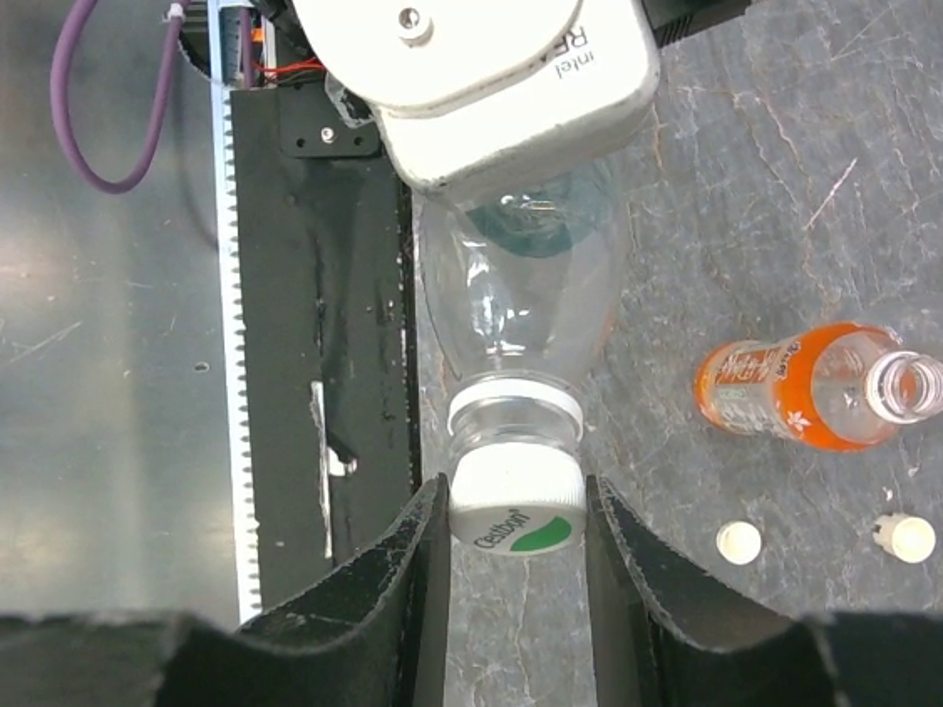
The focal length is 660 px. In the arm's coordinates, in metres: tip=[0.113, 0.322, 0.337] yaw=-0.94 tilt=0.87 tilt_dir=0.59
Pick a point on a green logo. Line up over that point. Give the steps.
Green logo: pixel (545, 538)
Spot straight below the gripper: (521, 489)
Offset right in the picture ≈ 0.005 m
Offset up in the picture ≈ -0.010 m
Picture right, in the arm's axes = (cos(yaw), sin(yaw)) = (cos(-0.94), sin(-0.94)) = (0.590, -0.808)
Picture up, in the arm's axes = (-sin(yaw), cos(yaw)) = (0.808, 0.590)
Move = offset right * picture right + offset up * picture up = 0.005 * (0.590, -0.808) + (-0.010) * (0.808, 0.590) = (-0.005, -0.010) m
Target = tip + move = (0.113, 0.322) + (-0.005, -0.010) = (0.108, 0.312) m
Length of the move = sqrt((-0.005)^2 + (-0.010)^2) = 0.011 m
Lined up before the move (within 0.02 m)? 0.011 < 0.02, so yes
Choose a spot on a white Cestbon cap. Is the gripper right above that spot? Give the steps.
White Cestbon cap: pixel (903, 535)
Spot straight below the gripper: (521, 489)
Offset right in the picture ≈ 0.288 m
Offset up in the picture ≈ -0.077 m
Picture right, in the arm's axes = (cos(yaw), sin(yaw)) = (cos(-0.94), sin(-0.94)) = (0.590, -0.808)
Picture up, in the arm's axes = (-sin(yaw), cos(yaw)) = (0.808, 0.590)
Move = offset right * picture right + offset up * picture up = 0.288 * (0.590, -0.808) + (-0.077) * (0.808, 0.590) = (0.108, -0.278) m
Target = tip + move = (0.113, 0.322) + (0.108, -0.278) = (0.221, 0.044) m
Length of the move = sqrt(0.108^2 + (-0.278)^2) = 0.298 m
Lined up (within 0.02 m)? 0.298 >= 0.02, so no
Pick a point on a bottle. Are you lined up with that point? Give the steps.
Bottle: pixel (836, 387)
Spot straight below the gripper: (521, 489)
Offset right in the picture ≈ 0.150 m
Offset up in the picture ≈ 0.026 m
Picture right, in the arm's axes = (cos(yaw), sin(yaw)) = (cos(-0.94), sin(-0.94)) = (0.590, -0.808)
Picture up, in the arm's axes = (-sin(yaw), cos(yaw)) = (0.808, 0.590)
Move = offset right * picture right + offset up * picture up = 0.150 * (0.590, -0.808) + 0.026 * (0.808, 0.590) = (0.110, -0.106) m
Target = tip + move = (0.113, 0.322) + (0.110, -0.106) = (0.223, 0.216) m
Length of the move = sqrt(0.110^2 + (-0.106)^2) = 0.153 m
Lined up (within 0.02 m)? 0.153 >= 0.02, so no
